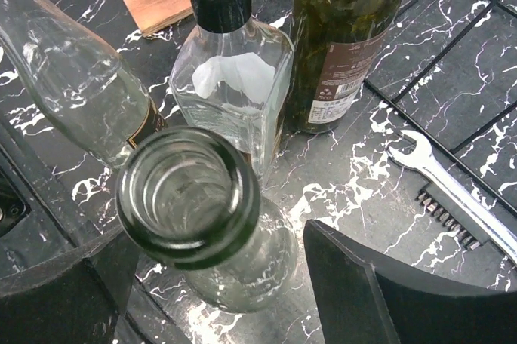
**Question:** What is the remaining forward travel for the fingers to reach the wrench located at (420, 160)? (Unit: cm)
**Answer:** 16.4

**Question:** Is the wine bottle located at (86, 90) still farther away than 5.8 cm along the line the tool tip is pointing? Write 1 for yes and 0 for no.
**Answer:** 1

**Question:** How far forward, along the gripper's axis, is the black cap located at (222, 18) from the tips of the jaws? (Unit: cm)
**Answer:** 7.5

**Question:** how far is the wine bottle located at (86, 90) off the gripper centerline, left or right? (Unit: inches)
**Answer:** 3.8 to the left

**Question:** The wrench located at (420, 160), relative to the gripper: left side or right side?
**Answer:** right

